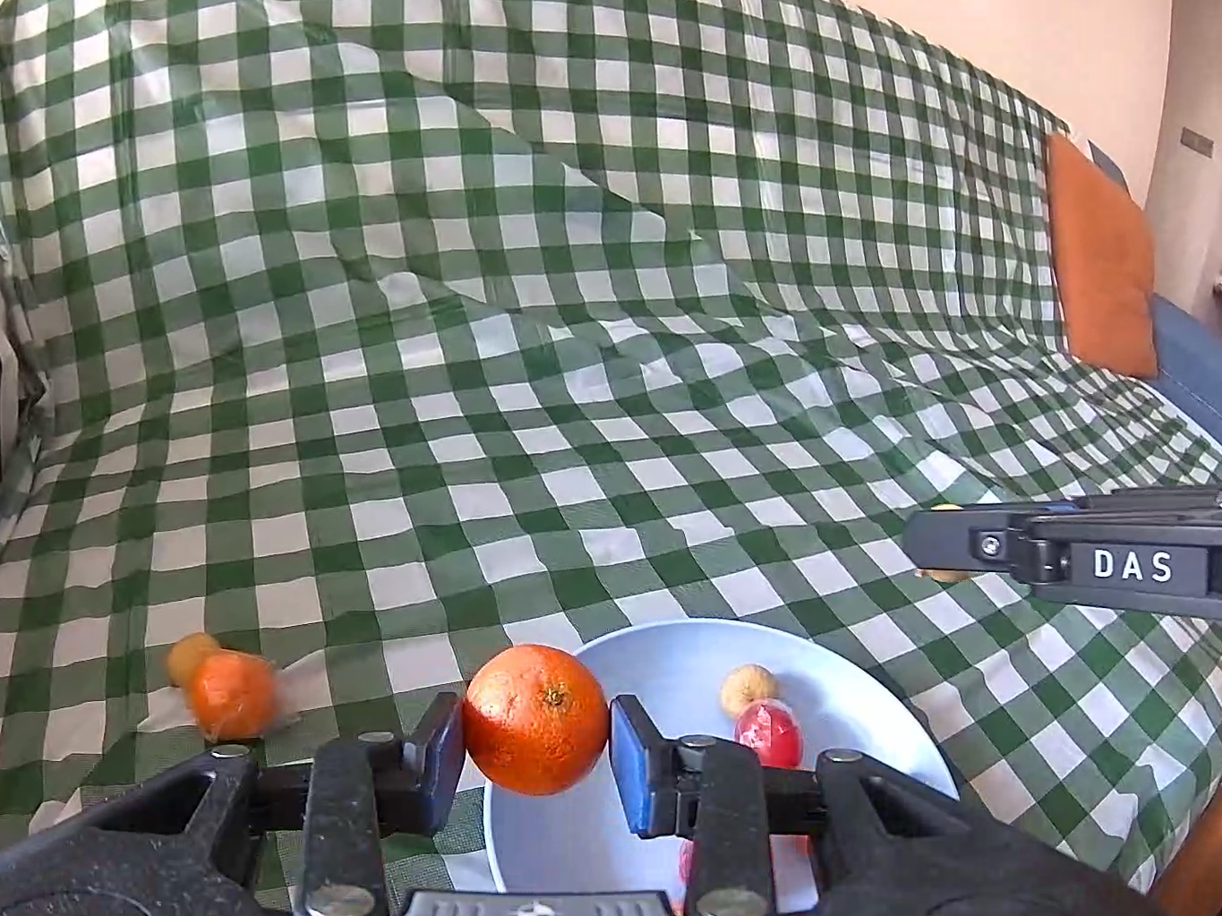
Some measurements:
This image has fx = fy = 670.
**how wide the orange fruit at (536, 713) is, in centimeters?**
3.4 cm

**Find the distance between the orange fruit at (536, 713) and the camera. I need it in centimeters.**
14.1 cm

